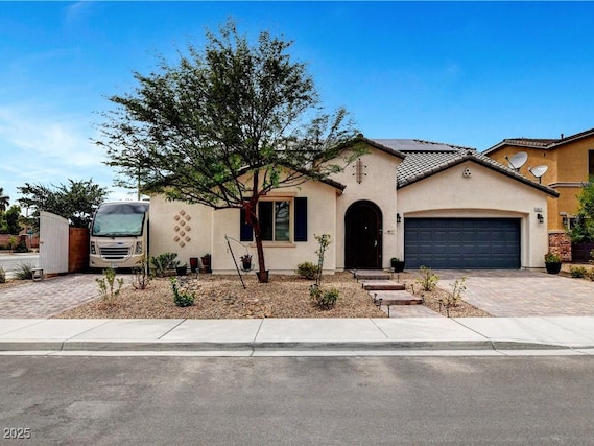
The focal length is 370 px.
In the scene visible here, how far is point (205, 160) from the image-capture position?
401 inches

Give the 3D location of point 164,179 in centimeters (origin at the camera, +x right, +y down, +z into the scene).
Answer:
(-380, -126, 1084)

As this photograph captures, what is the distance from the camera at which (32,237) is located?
48.3m

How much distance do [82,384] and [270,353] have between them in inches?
101

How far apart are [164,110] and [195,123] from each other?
2.91 feet

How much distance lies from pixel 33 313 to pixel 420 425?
28.3 ft

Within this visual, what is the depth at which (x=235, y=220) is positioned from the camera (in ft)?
46.4

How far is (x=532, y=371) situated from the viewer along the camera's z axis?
5150 mm

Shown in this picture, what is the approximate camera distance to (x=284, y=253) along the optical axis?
14.1 m

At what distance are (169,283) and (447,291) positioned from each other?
8606 mm

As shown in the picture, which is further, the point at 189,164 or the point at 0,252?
the point at 0,252

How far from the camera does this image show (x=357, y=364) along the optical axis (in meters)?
5.47

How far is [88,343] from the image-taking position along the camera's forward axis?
628 centimetres

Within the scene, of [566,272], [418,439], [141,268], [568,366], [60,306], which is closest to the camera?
[418,439]

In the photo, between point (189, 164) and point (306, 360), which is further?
point (189, 164)

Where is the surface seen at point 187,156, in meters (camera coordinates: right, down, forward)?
(-3.04, -1.85, 10.45)

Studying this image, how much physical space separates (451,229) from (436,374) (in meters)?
12.1

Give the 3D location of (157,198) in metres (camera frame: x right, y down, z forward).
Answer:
(-5.87, -1.01, 15.87)

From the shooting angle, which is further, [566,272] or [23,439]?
[566,272]

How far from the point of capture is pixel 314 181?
1341 centimetres

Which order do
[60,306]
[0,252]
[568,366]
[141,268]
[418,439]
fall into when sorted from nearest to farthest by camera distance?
1. [418,439]
2. [568,366]
3. [60,306]
4. [141,268]
5. [0,252]

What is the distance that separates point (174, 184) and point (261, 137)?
2929 millimetres

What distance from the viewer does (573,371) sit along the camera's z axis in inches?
202
